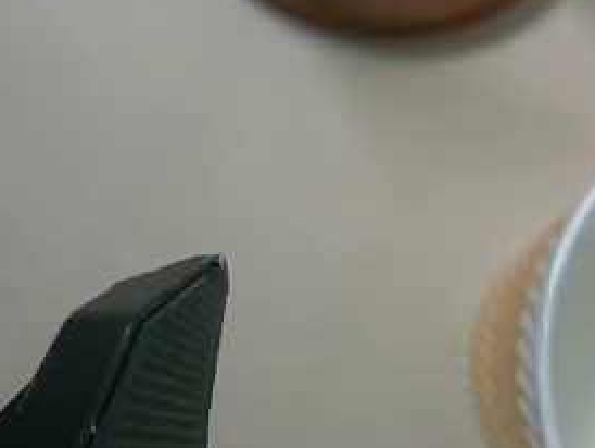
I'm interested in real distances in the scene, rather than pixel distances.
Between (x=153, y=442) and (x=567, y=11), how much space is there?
16.0 cm

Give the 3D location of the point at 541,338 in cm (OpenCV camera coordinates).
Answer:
(3.3, 1.6, 11.4)

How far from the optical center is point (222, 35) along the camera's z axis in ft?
0.632

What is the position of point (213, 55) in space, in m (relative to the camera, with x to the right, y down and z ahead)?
(-0.018, -0.038, 0.192)

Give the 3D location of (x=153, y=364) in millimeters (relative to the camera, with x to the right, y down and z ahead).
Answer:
(-13, 12, 79)

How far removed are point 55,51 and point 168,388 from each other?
0.414 ft

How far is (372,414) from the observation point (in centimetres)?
18.1

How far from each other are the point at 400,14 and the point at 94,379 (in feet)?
0.449

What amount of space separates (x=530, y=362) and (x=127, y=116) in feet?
0.357

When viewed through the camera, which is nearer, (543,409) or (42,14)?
(543,409)

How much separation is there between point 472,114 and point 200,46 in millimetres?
63

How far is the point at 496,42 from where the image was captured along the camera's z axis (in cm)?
19.6

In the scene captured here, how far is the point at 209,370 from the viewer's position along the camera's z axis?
98 mm

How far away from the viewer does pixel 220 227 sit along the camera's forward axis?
7.34 inches

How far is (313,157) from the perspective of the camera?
0.190 m

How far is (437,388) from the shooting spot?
18.4 cm

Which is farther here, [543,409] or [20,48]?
[20,48]

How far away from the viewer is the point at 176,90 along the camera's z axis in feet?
0.625

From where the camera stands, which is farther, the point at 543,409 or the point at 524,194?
the point at 524,194

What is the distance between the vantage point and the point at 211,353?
0.326ft

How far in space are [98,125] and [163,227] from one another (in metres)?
0.026
